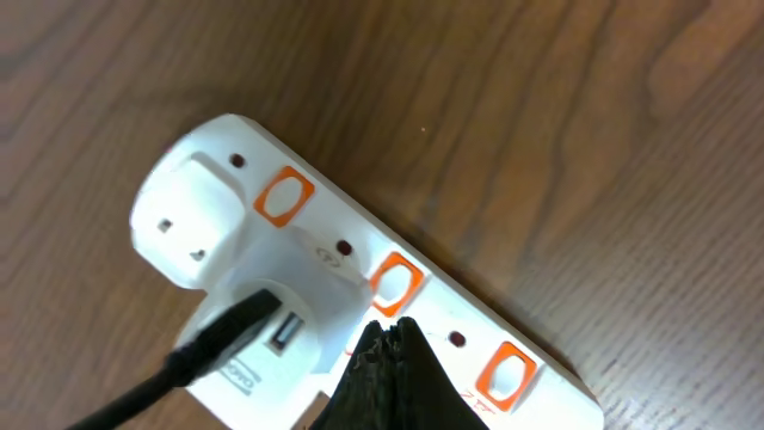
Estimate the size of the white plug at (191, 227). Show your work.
Physical size ≈ 4.1 cm
Edges: (154, 185), (221, 260)
Size in the image = √((221 - 154)² + (260 - 185)²) = 101 px
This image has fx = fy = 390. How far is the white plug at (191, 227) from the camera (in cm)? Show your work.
Depth = focal length · physical size / size in the image = 390 · 4.1 / 101 = 15.8 cm
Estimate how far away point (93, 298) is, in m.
0.199
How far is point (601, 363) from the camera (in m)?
0.160
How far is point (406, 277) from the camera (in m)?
0.150
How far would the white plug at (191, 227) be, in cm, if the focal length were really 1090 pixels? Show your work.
Depth = focal length · physical size / size in the image = 1090 · 4.1 / 101 = 44.2 cm
